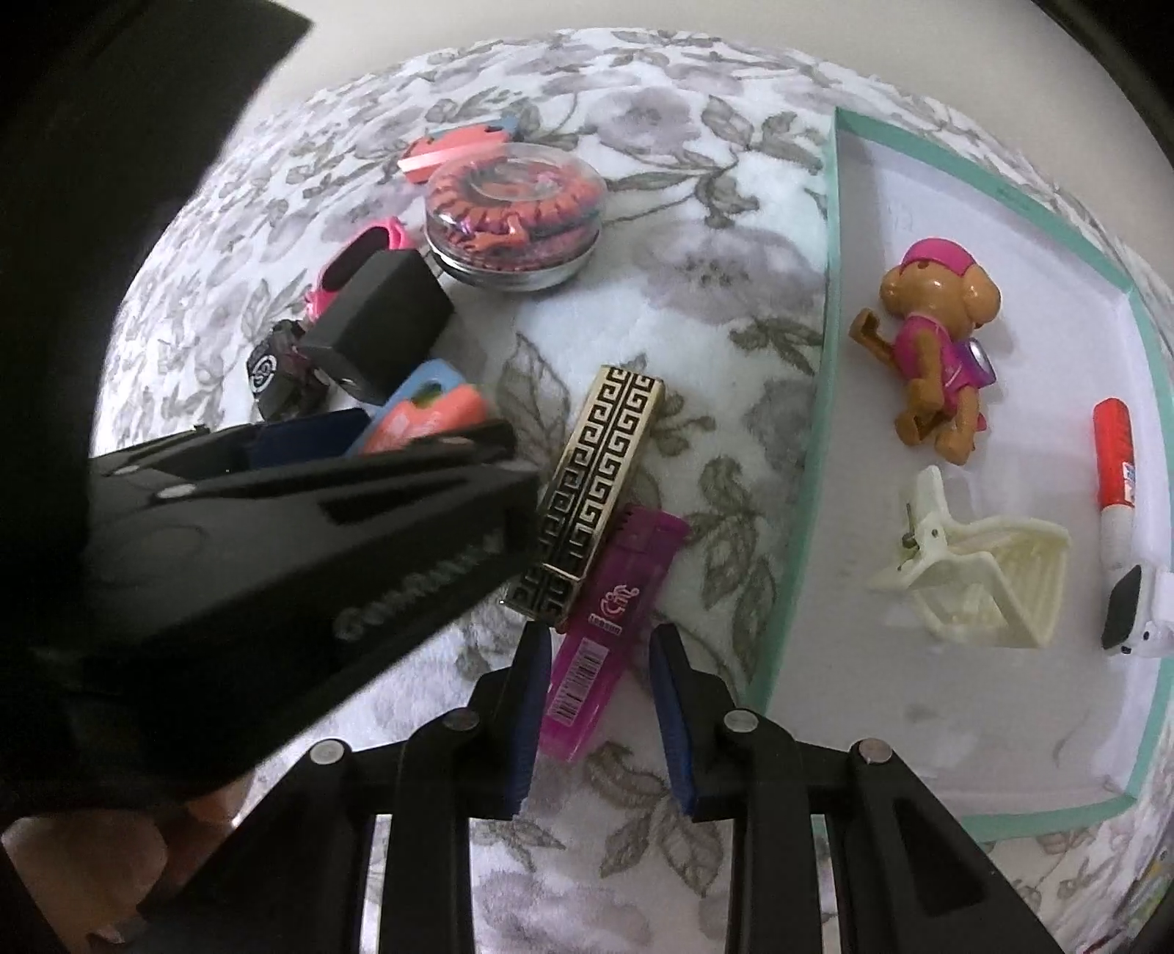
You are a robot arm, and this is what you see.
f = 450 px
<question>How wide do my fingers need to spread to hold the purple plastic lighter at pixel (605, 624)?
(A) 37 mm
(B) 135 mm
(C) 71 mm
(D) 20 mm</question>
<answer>D</answer>
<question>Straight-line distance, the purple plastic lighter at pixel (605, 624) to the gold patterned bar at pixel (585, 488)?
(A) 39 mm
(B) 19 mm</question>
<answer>A</answer>
